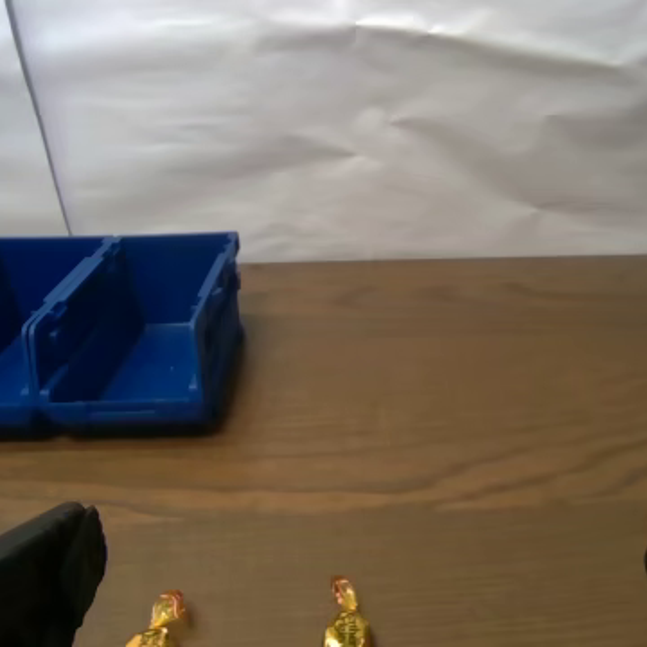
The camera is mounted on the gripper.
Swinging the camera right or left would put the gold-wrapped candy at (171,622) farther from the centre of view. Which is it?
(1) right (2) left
(1)
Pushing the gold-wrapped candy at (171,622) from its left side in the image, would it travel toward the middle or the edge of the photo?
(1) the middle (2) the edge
(1)
